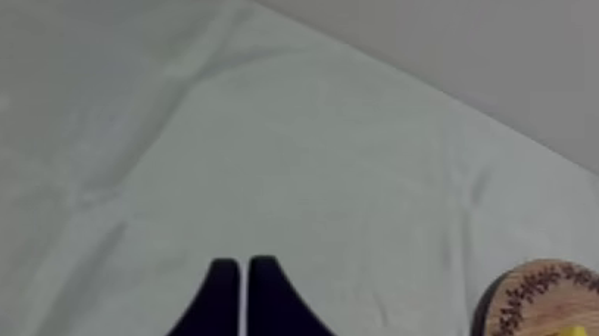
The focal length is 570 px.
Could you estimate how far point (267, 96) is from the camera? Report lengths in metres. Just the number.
0.530
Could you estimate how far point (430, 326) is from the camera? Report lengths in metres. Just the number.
0.401
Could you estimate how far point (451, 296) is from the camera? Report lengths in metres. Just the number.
0.431
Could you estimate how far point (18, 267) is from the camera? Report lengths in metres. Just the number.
0.305
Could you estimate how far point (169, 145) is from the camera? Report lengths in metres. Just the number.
0.434
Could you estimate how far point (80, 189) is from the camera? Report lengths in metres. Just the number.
0.370
